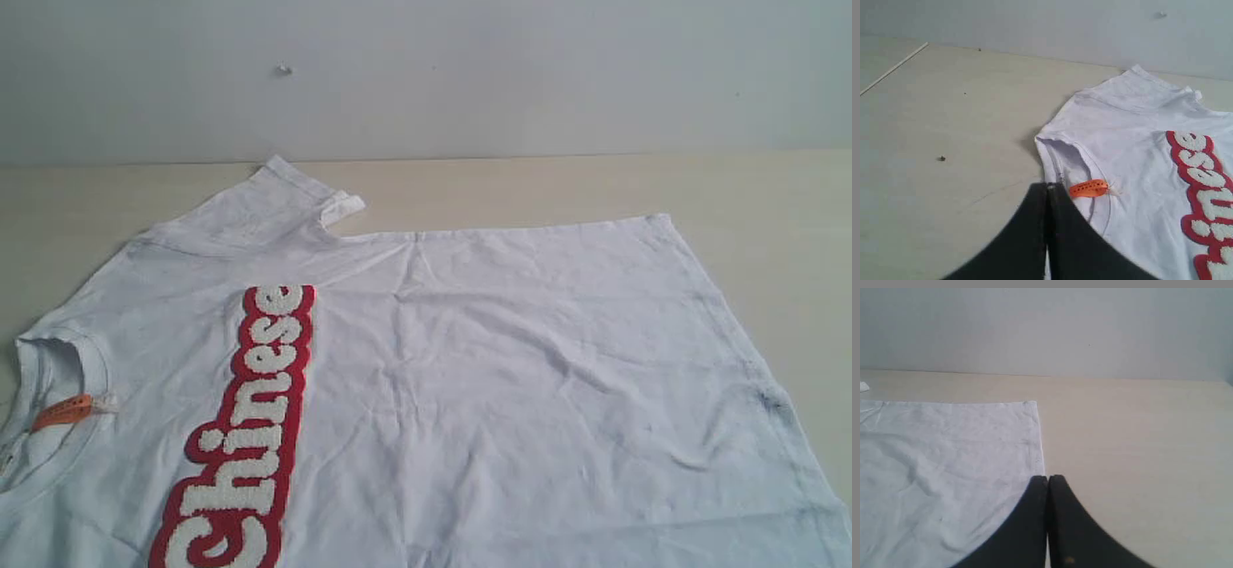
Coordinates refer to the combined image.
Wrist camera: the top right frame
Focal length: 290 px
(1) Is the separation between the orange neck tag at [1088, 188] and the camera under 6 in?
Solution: No.
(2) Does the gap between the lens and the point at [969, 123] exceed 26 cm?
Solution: Yes.
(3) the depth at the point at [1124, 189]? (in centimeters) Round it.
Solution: In camera coordinates, the point at [1124, 189] has a depth of 36 cm.
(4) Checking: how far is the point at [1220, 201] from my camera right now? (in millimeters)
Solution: The point at [1220, 201] is at a depth of 346 mm.
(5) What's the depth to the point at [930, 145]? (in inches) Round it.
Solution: The point at [930, 145] is at a depth of 16 in.
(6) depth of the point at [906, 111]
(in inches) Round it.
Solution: The point at [906, 111] has a depth from the camera of 18 in.
